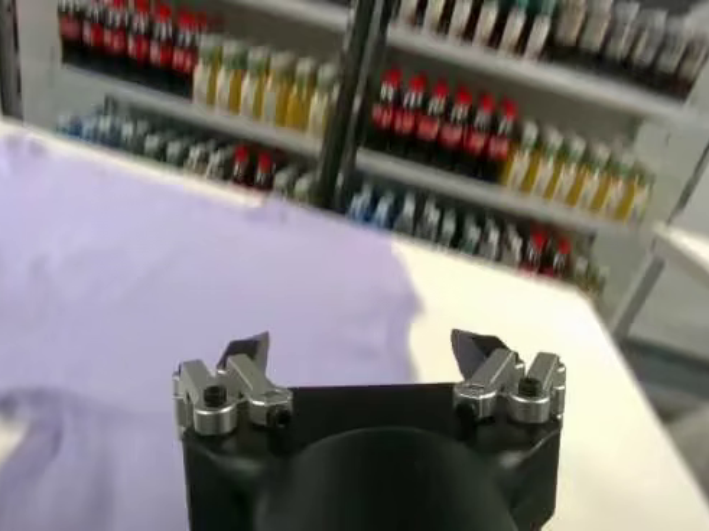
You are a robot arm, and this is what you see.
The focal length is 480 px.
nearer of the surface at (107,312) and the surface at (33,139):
surface at (107,312)
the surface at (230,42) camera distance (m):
1.34
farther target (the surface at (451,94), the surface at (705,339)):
surface at (705,339)
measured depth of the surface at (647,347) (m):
1.88
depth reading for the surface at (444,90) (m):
1.34
